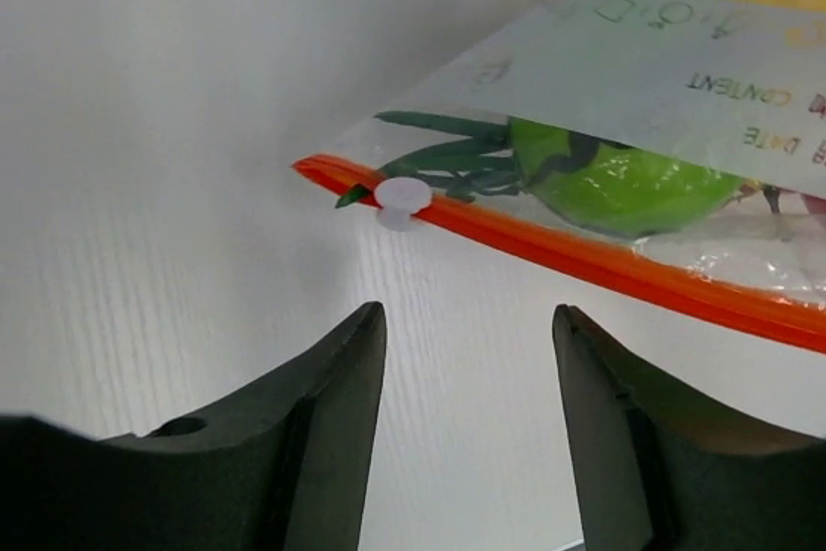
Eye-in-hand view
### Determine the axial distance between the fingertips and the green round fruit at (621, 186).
0.033 m

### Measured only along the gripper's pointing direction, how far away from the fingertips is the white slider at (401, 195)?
0.038 m

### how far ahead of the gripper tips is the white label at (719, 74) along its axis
0.059 m

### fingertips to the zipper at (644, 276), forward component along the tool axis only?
0.011 m

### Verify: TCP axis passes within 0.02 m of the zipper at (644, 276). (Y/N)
N

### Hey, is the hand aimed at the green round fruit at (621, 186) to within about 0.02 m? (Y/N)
N

